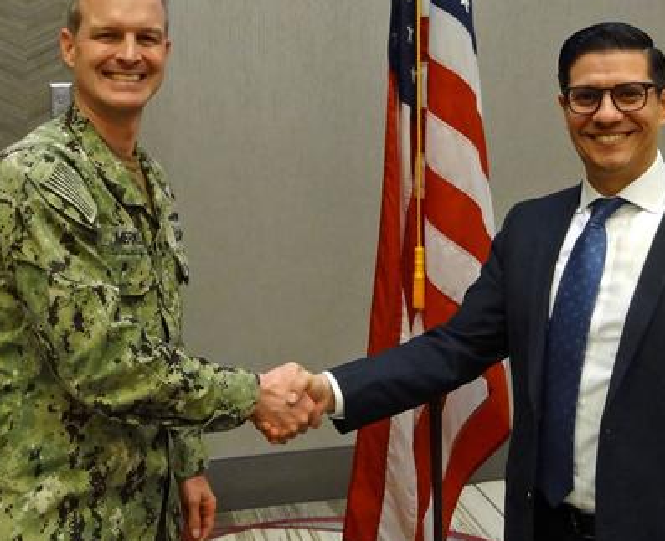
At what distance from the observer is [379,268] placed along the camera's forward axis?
229cm

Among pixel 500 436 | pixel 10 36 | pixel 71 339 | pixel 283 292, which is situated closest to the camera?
pixel 71 339

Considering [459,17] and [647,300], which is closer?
[647,300]

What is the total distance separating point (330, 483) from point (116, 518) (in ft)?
6.94

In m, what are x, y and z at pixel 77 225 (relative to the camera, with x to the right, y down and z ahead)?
(-0.36, -0.06, 1.39)

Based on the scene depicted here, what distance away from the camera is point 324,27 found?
3322 millimetres

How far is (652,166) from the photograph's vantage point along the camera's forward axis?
1.49 meters

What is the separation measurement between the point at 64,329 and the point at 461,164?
1.13 meters

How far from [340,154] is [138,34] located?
6.27 feet

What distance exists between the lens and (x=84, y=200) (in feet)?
4.57

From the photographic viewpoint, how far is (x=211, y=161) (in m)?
3.32

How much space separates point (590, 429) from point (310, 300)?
6.80 feet

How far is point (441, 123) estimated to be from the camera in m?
2.21

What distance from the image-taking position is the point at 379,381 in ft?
5.84

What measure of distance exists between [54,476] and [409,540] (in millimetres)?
1031

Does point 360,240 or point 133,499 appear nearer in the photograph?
point 133,499

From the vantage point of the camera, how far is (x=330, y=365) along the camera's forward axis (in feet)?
11.5

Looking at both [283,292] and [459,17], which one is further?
[283,292]

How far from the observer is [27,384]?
1444 mm

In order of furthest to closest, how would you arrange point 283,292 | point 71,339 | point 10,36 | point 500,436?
point 283,292, point 10,36, point 500,436, point 71,339

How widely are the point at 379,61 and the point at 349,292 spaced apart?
0.84 m

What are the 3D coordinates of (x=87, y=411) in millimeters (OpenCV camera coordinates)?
(-365, 210, 1462)

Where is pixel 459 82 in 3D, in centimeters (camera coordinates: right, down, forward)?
(30, -44, 221)
